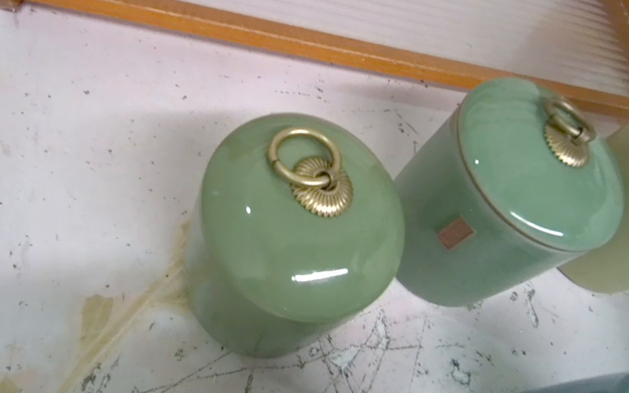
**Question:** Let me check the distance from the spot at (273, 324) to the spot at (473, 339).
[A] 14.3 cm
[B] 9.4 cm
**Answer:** [A] 14.3 cm

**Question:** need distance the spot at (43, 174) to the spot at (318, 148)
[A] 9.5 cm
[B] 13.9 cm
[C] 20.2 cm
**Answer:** [B] 13.9 cm

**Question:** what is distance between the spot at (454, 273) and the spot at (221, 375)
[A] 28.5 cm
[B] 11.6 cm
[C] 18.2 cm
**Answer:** [B] 11.6 cm

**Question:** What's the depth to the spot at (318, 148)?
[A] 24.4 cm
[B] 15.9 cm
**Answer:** [B] 15.9 cm

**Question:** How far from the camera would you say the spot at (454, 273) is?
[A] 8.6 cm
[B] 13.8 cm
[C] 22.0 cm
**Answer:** [C] 22.0 cm

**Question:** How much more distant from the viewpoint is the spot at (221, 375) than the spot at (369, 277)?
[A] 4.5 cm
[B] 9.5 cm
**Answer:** [A] 4.5 cm

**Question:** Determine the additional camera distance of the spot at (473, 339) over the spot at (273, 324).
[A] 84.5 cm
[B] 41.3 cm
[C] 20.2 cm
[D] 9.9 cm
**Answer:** [D] 9.9 cm

